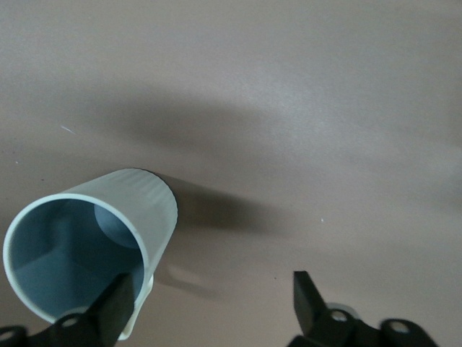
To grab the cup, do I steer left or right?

Aligning the TCP with the cup requires a shift to the left.

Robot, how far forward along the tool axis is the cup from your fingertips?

The cup lies ahead of the gripper tips, along the gripper axis, by 86 millimeters.

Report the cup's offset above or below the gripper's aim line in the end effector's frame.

Looking through the wrist camera, the vertical separation between the gripper's forward line and the cup is 3 millimeters up.

